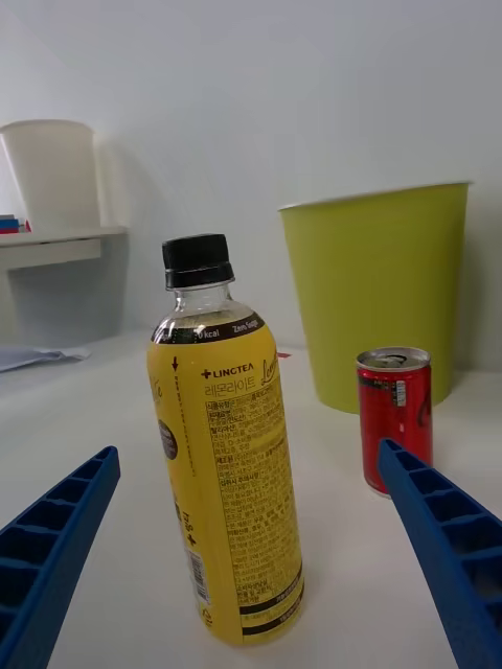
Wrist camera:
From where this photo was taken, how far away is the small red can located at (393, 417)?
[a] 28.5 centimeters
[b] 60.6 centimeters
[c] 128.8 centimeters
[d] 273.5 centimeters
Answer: a
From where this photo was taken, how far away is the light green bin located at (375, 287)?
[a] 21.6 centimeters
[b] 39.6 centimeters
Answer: b
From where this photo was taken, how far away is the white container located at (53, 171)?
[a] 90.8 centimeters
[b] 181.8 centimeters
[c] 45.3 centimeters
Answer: a
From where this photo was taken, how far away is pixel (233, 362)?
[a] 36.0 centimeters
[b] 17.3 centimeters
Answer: b
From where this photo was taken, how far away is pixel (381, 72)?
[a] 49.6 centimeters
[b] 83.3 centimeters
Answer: a
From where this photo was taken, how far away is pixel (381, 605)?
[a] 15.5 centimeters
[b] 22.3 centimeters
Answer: b
